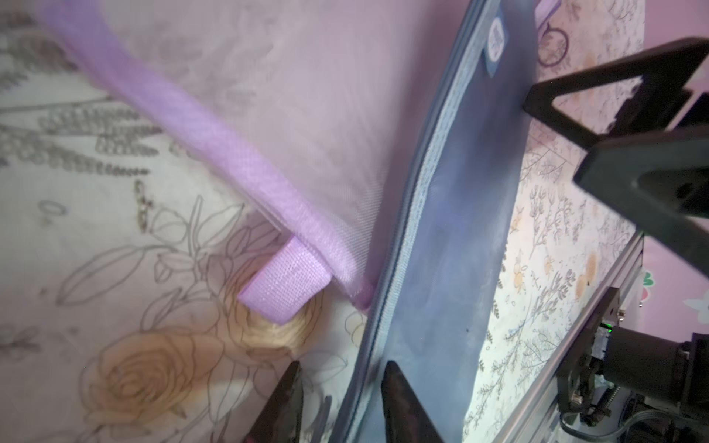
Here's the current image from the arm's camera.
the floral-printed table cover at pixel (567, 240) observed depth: 25 cm
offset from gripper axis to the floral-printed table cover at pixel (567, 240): right by 22 cm and down by 3 cm
